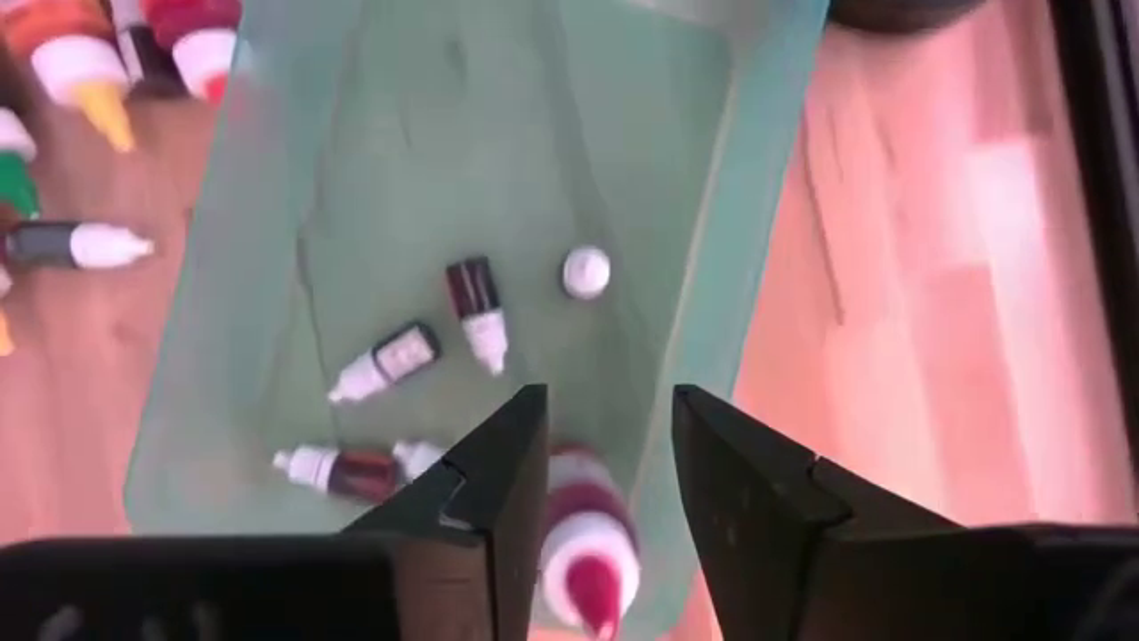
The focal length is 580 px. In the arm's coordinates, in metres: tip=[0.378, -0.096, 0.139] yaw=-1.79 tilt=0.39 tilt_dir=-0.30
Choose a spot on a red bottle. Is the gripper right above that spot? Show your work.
Red bottle: pixel (586, 542)
Where the gripper would land: (581, 372)
Gap right in the image ~ -0.003 m
Gap up in the image ~ -0.041 m
Image right, in the arm's axes = (cos(yaw), sin(yaw)) = (cos(-1.79), sin(-1.79)) = (-0.217, -0.976)
Image up, in the arm's axes = (-sin(yaw), cos(yaw)) = (0.976, -0.217)
Move = gap right * image right + gap up * image up = -0.003 * (-0.217, -0.976) + (-0.041) * (0.976, -0.217) = (-0.039, 0.012) m
Goal = tip + move = (0.378, -0.096) + (-0.039, 0.012) = (0.339, -0.084) m
Length of the move = sqrt((-0.039)**2 + 0.012**2) = 0.041 m
Lined up (within 0.02 m)? 0.041 >= 0.02, so no
